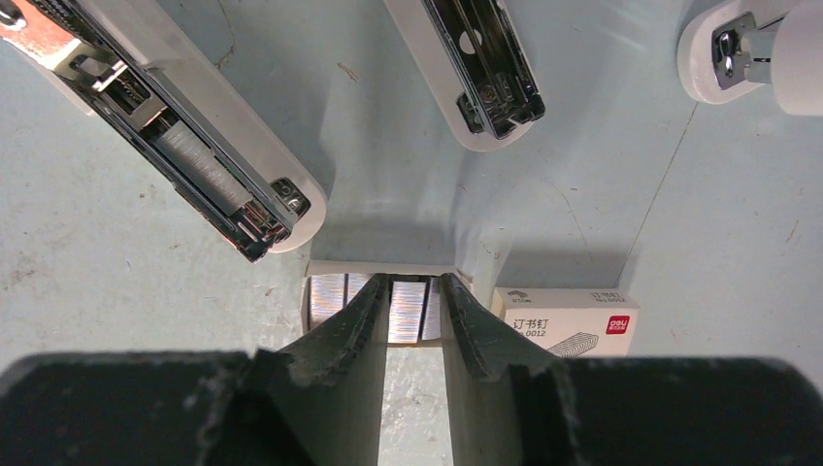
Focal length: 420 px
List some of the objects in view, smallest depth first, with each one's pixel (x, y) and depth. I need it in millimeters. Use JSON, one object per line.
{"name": "white stapler", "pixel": [128, 62], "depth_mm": 95}
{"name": "white stapler", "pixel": [469, 53], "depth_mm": 102}
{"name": "white stapler", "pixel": [733, 49], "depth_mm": 127}

